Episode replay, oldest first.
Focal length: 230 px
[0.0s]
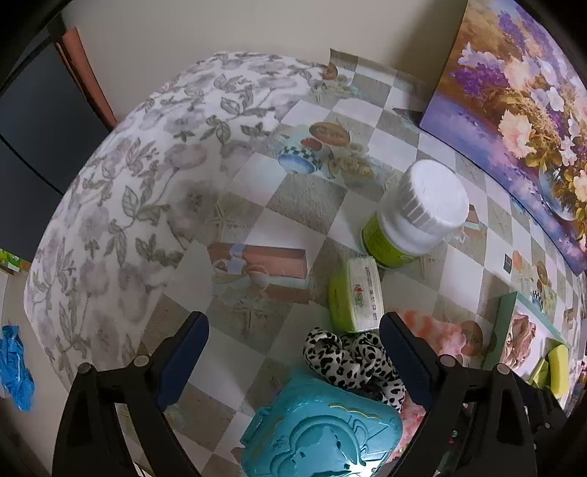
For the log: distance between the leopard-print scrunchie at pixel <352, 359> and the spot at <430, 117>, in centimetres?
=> 34.0 cm.
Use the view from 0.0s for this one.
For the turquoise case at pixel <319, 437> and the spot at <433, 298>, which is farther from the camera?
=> The spot at <433, 298>.
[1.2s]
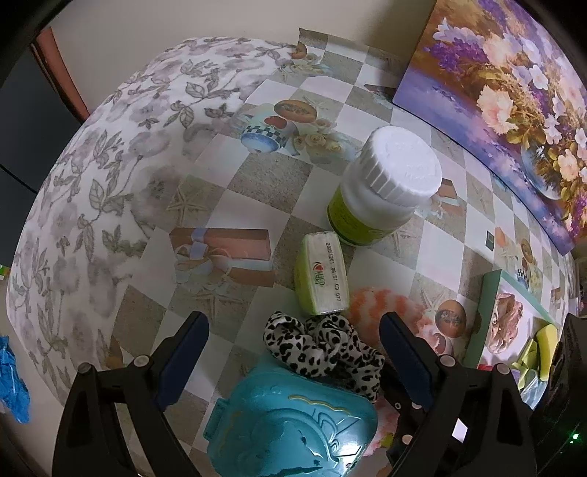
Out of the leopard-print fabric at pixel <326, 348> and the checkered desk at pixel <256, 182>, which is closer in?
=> The leopard-print fabric.
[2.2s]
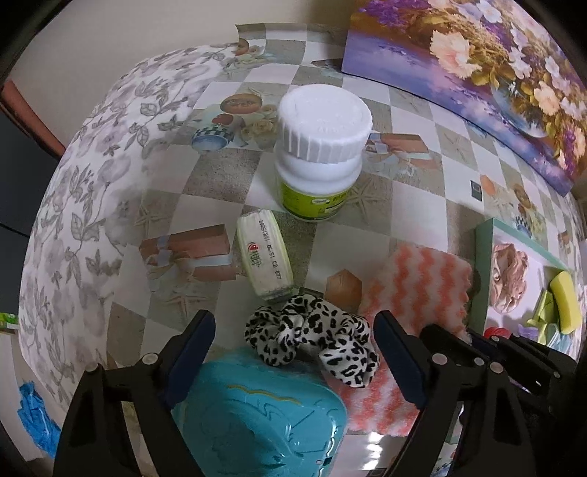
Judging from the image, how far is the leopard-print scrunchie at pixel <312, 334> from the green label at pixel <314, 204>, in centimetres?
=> 8.2 cm.
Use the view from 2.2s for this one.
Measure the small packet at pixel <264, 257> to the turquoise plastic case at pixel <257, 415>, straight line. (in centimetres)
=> 7.9 cm.
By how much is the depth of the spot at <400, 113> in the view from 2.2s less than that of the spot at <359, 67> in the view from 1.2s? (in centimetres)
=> 3.6 cm.
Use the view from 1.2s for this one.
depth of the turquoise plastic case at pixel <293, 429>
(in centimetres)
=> 8.1 cm.
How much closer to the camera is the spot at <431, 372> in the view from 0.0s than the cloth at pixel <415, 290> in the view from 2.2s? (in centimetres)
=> 6.9 cm.
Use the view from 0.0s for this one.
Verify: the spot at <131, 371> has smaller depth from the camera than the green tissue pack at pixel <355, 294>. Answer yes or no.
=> Yes.
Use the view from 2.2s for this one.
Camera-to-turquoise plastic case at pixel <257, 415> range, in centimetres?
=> 7.8 cm.
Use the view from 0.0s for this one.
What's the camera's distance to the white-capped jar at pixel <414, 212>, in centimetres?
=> 11.8 cm.
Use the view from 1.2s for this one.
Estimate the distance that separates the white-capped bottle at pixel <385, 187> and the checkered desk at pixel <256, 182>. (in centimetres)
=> 13.2 cm.
